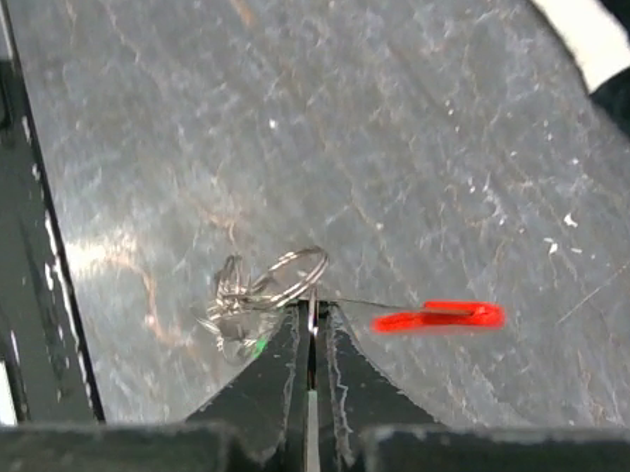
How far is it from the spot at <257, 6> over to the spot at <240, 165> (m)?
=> 0.124
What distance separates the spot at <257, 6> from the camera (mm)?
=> 457
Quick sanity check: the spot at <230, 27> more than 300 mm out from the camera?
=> Yes.
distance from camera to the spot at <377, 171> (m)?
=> 0.439
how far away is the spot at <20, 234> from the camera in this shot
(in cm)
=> 40.7
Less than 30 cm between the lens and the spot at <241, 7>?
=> No.
